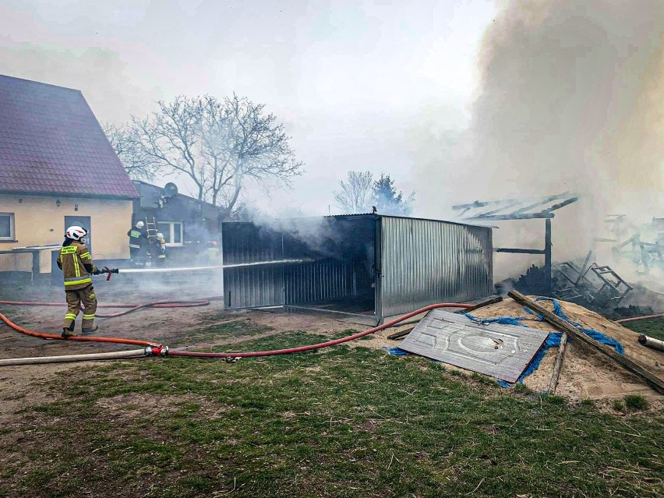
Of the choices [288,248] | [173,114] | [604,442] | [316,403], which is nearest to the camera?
[604,442]

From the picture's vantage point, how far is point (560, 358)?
547 centimetres

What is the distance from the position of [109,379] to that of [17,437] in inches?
63.0

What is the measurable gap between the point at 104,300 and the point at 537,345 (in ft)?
39.6

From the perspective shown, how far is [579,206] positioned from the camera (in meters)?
16.7

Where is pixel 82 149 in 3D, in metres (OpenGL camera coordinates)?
(-12.15, 4.85, -19.58)

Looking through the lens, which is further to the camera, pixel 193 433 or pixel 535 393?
pixel 535 393

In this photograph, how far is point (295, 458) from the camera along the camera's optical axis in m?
3.29

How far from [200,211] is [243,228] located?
48.1 feet

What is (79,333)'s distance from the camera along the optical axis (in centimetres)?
820

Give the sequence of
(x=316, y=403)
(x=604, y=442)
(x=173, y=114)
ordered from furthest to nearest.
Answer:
1. (x=173, y=114)
2. (x=316, y=403)
3. (x=604, y=442)

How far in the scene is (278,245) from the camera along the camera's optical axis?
11109mm

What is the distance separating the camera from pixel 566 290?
12641 mm

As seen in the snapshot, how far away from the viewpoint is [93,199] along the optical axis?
18.5m

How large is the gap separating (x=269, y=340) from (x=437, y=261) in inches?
199

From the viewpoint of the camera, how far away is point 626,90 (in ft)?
56.6

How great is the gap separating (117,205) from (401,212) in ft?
46.3

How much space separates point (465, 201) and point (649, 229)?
777cm

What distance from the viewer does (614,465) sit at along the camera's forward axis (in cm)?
327

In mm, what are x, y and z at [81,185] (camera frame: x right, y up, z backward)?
(-11326, 2854, -18188)

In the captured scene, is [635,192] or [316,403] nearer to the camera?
[316,403]

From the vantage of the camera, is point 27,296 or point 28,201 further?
point 28,201

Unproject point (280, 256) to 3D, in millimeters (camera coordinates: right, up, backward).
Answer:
(-1408, -193, -11094)
